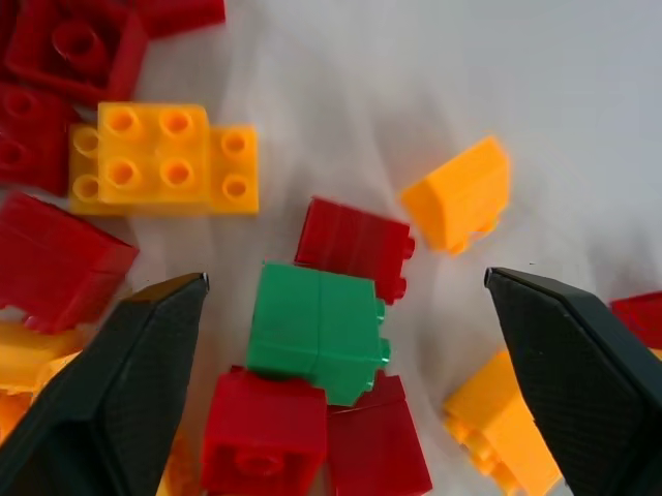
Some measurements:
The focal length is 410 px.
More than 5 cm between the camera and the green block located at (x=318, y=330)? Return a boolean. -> True
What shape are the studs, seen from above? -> Round
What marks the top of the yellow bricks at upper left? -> Raised round studs
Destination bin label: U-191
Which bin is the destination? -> The destination is bin U-191.
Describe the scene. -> Colorful plastic toy bricks are scattered over a pale surface, seen from above. Some are joined together and others lie loose. Two dark gripper fingers reach in from the left and right edges.
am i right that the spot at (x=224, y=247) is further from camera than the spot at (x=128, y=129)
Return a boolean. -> True
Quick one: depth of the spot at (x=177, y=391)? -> 8.6 cm
